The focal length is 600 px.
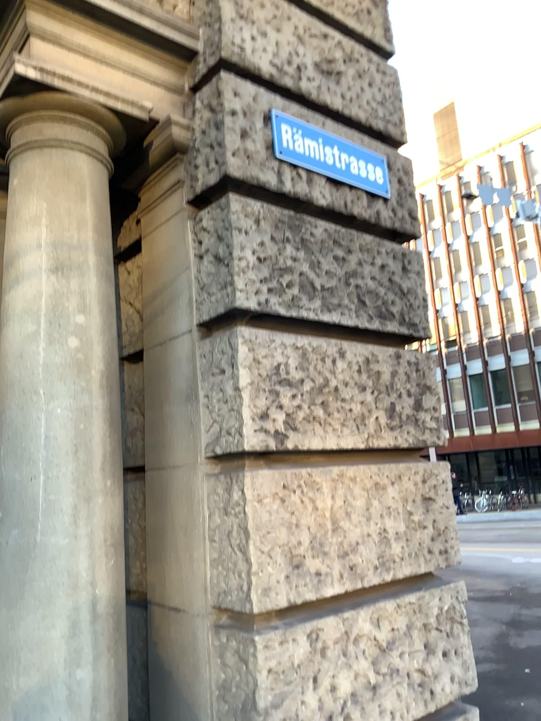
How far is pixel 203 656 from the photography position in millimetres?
2055

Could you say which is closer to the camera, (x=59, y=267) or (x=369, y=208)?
(x=59, y=267)

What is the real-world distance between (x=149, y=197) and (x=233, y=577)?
1.60m

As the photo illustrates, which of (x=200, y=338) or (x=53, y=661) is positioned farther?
(x=200, y=338)

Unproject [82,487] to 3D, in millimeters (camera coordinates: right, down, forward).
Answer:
(-591, 424, 1882)

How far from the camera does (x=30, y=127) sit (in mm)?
2115

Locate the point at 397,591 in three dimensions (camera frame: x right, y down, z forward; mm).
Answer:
(510, 951, 2379)

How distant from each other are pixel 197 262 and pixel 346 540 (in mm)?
1192

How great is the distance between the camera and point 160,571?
232 cm

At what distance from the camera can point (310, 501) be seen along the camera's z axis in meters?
2.14

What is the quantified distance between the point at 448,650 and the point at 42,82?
267cm

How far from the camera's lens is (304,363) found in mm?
2260

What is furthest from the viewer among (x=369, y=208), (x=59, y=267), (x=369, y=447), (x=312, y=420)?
(x=369, y=208)

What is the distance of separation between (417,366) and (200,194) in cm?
121

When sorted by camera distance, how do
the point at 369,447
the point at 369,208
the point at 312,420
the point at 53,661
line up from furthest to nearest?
the point at 369,208 → the point at 369,447 → the point at 312,420 → the point at 53,661

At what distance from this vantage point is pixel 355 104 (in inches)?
111

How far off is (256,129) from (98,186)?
25.8 inches

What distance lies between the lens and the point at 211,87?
2.37 metres

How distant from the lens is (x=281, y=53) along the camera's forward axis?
2.56 metres

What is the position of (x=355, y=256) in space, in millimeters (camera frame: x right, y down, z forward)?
(371, -417, 2582)

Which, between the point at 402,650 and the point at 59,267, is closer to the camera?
the point at 59,267

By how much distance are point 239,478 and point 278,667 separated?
0.61 meters

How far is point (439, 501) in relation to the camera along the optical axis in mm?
2619
